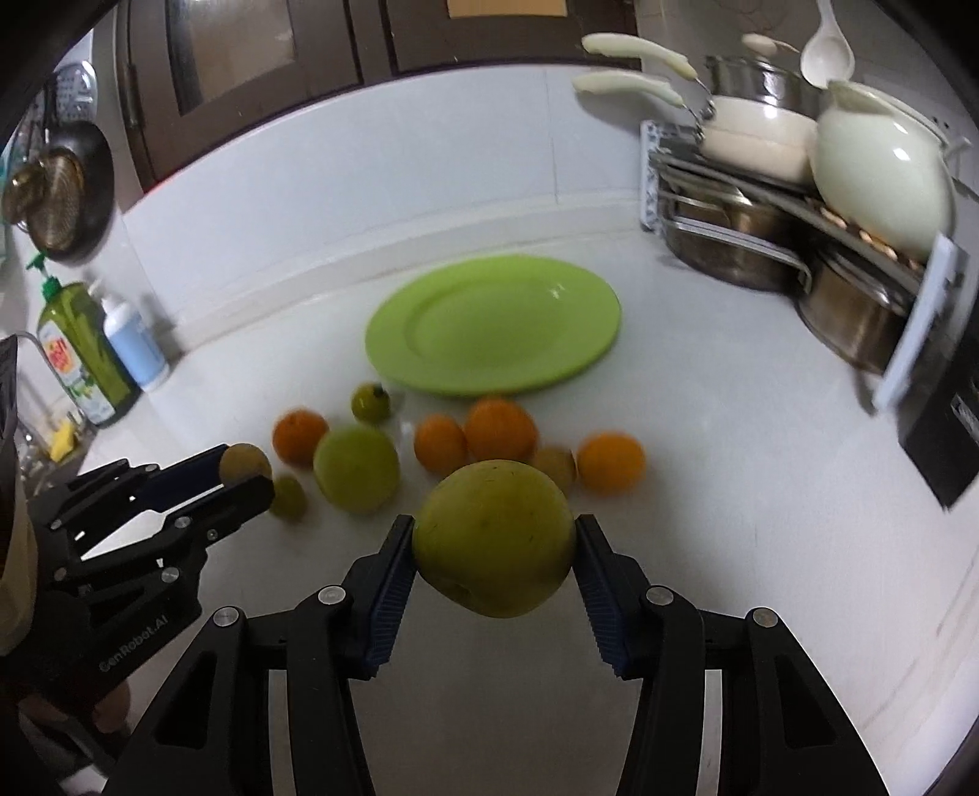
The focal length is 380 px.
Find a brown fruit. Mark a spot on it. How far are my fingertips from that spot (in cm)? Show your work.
Where the fingertips would meet: pixel (498, 524), depth ≈ 12.9 cm
Brown fruit: pixel (555, 466), depth ≈ 19.1 cm
Ahead = object depth − fingertip depth = 19.1 − 12.9 = 6.2 cm
Right of the fingertips ≈ 3.0 cm
Down from the fingertips ≈ -1.3 cm
Total distance = √(ahead² + right² + down²) = √(6.2² + 3.0² + (-1.3)²) = 7.0 cm
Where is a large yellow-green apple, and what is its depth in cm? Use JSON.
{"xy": [494, 536], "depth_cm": 9.1}
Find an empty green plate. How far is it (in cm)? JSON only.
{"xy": [493, 325], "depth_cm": 31.7}
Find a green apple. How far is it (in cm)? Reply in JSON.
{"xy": [357, 469], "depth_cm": 18.5}
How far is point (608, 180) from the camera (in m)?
0.422
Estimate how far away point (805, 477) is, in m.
0.179
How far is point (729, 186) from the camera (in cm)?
26.8
